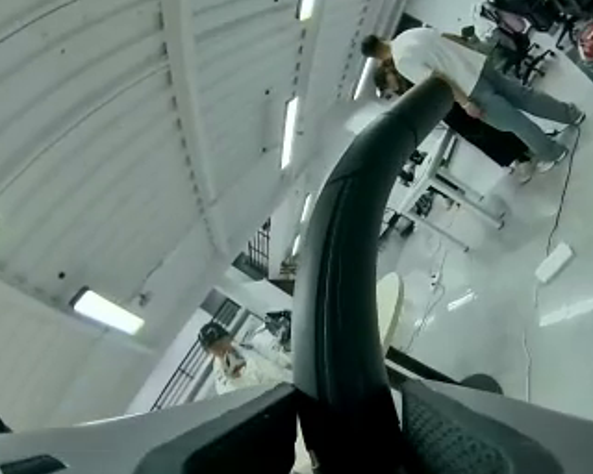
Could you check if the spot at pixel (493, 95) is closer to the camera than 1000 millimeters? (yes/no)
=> No
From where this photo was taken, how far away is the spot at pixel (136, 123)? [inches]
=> 85.6 inches.
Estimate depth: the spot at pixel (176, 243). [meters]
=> Somewhere near 3.656 meters.
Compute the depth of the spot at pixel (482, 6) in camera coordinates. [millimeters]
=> Roughly 2441 millimeters.
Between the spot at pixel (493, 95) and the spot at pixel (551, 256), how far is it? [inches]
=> It comes to 44.6 inches.
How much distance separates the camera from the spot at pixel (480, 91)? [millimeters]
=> The camera is 1488 millimeters from the spot at pixel (480, 91).
